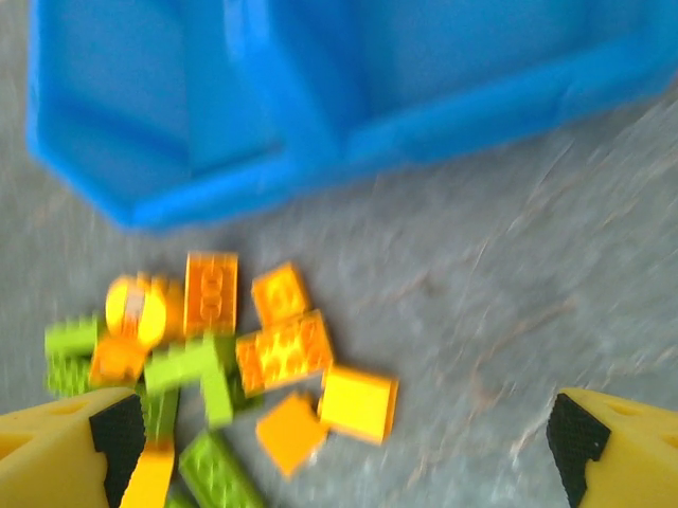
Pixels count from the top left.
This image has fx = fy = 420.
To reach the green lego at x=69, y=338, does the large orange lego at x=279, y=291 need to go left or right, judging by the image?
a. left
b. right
a. left
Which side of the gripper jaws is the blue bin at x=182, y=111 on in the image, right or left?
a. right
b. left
b. left
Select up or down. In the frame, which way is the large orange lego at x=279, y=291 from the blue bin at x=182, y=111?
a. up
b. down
b. down
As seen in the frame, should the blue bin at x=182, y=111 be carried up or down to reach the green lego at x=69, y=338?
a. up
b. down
b. down
